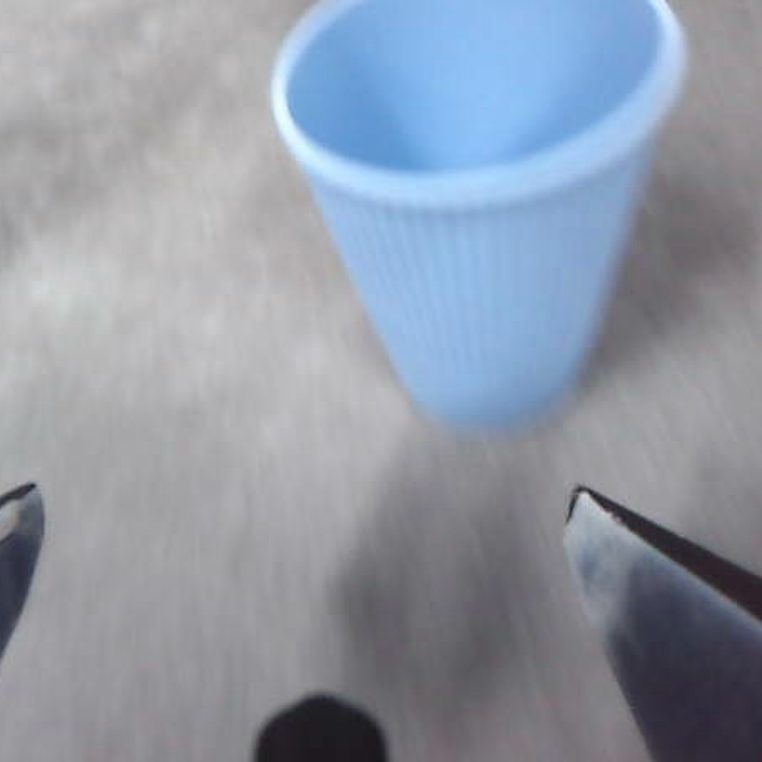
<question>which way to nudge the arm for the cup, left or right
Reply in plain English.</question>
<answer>Relative to the gripper, the cup is on the right.</answer>
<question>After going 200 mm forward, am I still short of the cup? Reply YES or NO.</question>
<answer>NO</answer>
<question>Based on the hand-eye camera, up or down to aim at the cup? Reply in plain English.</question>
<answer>To face the cup head-on, the arm should shift in its camera frame up.</answer>
